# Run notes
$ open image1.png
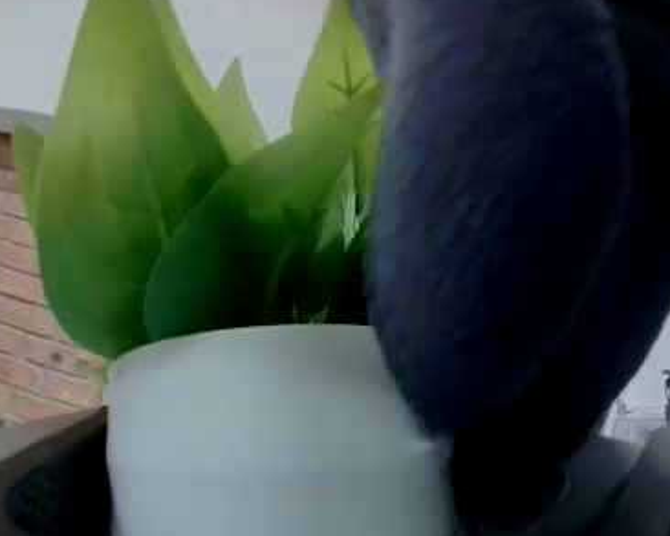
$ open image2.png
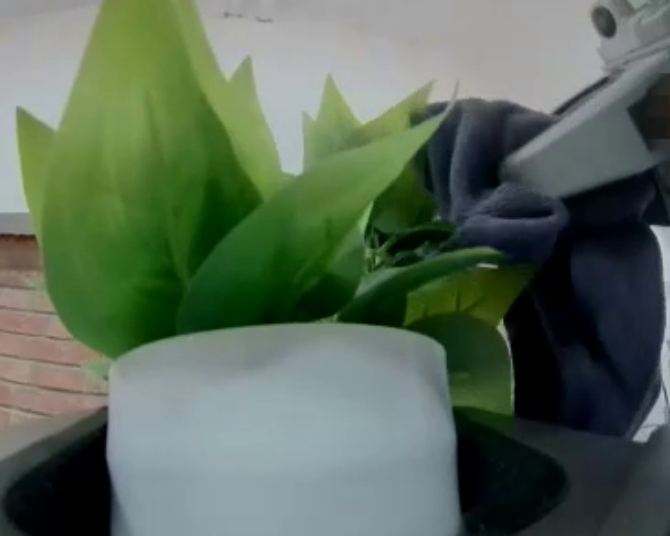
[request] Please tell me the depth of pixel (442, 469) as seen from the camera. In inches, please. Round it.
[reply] 3 inches
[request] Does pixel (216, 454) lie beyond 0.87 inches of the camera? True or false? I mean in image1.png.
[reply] true
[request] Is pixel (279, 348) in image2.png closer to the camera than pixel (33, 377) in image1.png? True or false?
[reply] true
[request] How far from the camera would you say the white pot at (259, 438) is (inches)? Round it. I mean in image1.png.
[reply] 2 inches
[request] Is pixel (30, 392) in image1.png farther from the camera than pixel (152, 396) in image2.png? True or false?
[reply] true
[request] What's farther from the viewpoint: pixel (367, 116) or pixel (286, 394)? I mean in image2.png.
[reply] pixel (367, 116)
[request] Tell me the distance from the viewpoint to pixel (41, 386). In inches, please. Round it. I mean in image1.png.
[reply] 13 inches
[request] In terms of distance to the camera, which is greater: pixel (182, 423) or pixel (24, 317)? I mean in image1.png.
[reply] pixel (24, 317)
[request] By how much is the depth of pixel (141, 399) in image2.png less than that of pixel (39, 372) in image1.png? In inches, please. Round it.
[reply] 11 inches
